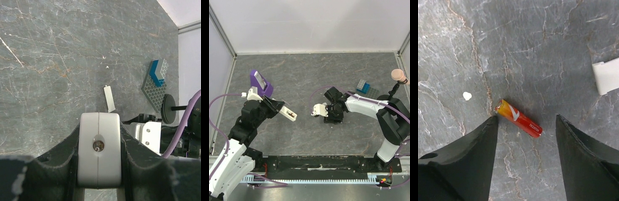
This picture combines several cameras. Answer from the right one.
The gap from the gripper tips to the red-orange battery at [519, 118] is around 0.7 cm.
